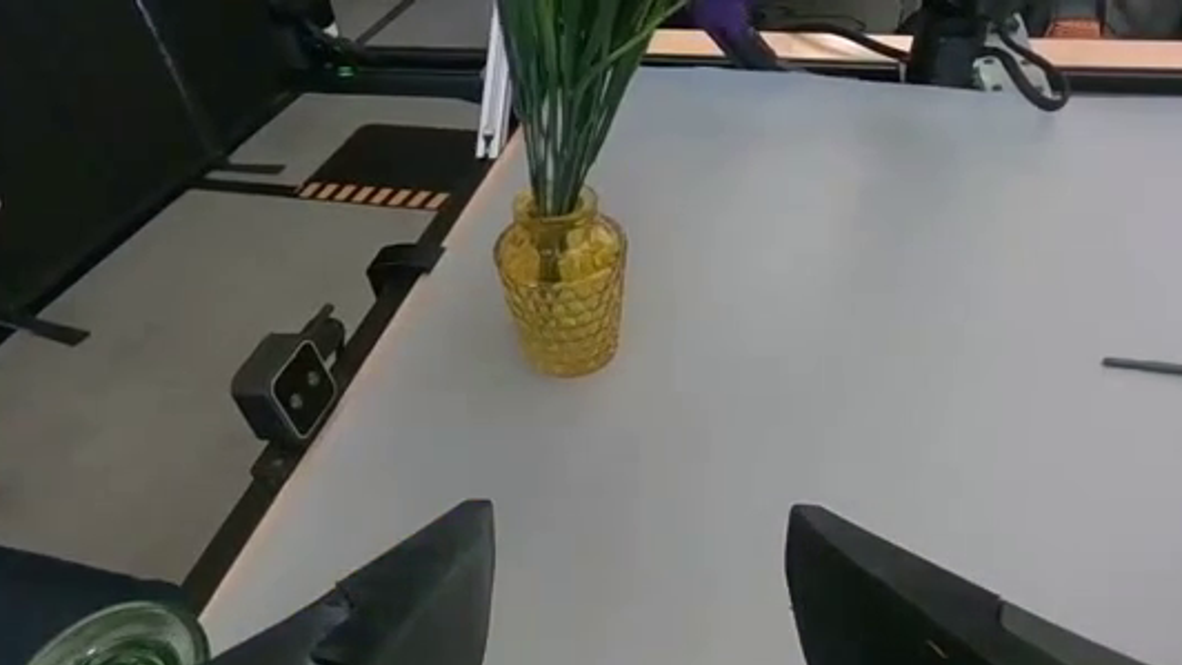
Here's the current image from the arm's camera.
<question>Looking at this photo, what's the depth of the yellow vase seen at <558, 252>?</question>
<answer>38.3 cm.</answer>
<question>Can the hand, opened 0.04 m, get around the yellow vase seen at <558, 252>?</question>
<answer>No.</answer>
